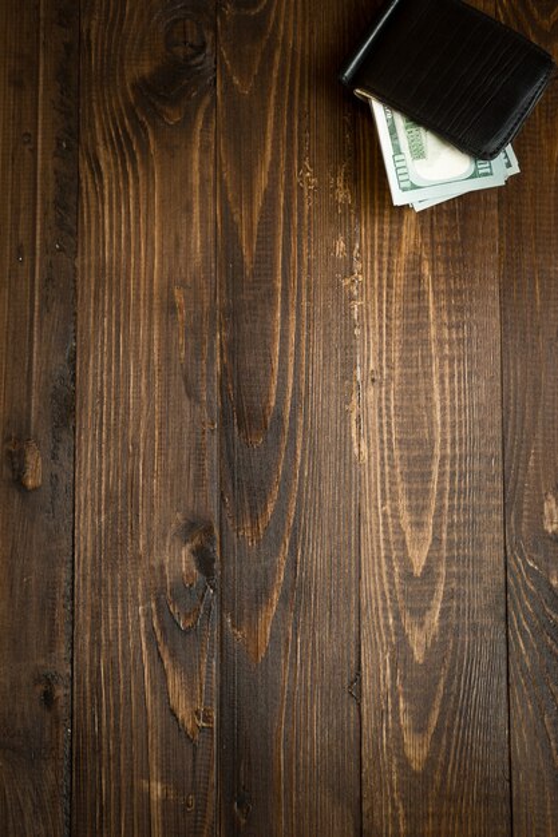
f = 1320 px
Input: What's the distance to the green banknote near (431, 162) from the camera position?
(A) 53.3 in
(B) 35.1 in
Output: (B) 35.1 in
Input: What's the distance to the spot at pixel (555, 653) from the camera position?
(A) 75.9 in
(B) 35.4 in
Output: (B) 35.4 in
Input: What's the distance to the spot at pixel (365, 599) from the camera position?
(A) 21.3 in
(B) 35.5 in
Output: (B) 35.5 in
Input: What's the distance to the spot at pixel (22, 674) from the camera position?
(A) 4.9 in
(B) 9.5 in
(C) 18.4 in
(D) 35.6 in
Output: (D) 35.6 in
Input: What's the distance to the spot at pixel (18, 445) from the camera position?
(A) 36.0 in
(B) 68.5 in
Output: (A) 36.0 in
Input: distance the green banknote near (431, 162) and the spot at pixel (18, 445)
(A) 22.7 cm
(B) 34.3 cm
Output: (B) 34.3 cm
